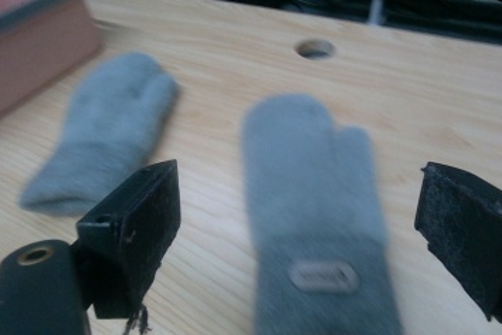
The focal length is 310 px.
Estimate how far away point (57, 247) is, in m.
0.061
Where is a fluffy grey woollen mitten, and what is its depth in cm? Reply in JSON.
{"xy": [325, 291], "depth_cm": 17.2}
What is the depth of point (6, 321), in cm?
4.4
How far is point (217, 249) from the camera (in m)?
0.228
